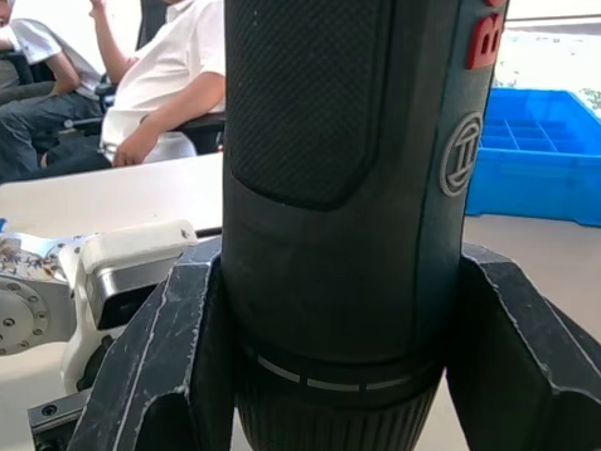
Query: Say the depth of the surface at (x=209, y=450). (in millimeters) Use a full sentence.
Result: The range from the camera to the surface at (x=209, y=450) is 63 mm.
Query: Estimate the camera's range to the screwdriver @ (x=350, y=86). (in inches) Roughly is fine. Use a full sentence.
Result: Looking through the camera, the screwdriver @ (x=350, y=86) is about 2 in away.
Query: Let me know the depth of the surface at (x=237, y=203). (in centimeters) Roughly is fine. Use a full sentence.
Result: Measured from the camera, the surface at (x=237, y=203) is 7 cm away.
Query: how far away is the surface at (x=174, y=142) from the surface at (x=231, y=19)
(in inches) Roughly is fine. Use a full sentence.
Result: The actual distance between the surface at (x=231, y=19) and the surface at (x=174, y=142) is close to 44 in.
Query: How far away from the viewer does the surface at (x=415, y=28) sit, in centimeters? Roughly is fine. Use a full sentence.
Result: The distance from the camera to the surface at (x=415, y=28) is 5 cm.
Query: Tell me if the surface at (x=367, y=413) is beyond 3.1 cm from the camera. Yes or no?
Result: yes
